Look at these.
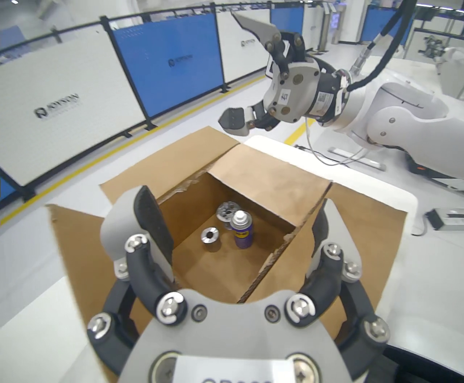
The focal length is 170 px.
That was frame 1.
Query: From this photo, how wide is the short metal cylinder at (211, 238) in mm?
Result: 39 millimetres
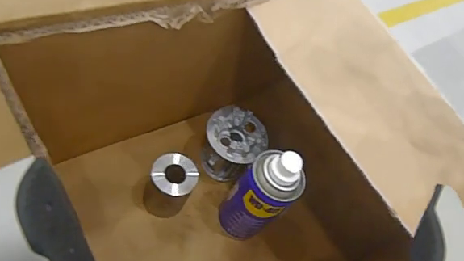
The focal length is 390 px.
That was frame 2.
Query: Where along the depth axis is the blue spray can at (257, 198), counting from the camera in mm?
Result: 294 millimetres
